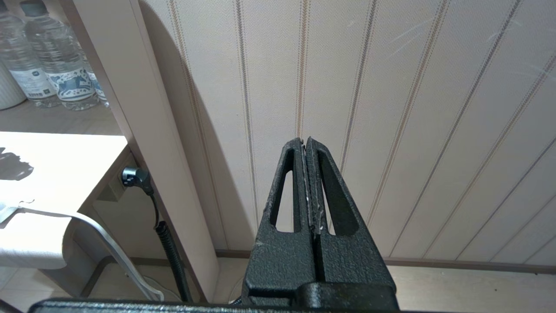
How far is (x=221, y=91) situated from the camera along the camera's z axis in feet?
1.995

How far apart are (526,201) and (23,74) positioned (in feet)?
3.779

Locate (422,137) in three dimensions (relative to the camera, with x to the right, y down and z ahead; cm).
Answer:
(31.9, -4.3, 61.6)

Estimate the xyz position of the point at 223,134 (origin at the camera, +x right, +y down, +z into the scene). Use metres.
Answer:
(-0.138, -0.053, 0.685)

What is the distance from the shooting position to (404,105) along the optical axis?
0.574 m

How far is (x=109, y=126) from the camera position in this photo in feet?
1.740

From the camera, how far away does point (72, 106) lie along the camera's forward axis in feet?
1.744

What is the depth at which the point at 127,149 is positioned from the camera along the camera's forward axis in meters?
0.473

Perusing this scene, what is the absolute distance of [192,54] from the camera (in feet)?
1.833

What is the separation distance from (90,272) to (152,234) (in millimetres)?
306

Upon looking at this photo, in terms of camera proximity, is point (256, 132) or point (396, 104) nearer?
point (396, 104)

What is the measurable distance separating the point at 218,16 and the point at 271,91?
17.3cm

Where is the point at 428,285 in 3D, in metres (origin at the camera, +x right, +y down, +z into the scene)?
(0.516, 0.446, 0.953)

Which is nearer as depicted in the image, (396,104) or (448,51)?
(448,51)

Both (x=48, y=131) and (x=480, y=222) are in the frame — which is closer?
(x=48, y=131)

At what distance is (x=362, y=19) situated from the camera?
0.482m

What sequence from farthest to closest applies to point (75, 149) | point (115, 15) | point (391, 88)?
point (391, 88) → point (75, 149) → point (115, 15)

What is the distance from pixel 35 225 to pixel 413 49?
64.5cm

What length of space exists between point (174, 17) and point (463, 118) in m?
0.608

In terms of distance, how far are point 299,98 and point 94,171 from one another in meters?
0.399

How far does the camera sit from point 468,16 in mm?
458

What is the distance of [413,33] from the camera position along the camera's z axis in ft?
1.592

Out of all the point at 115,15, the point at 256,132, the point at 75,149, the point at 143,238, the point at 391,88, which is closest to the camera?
the point at 115,15
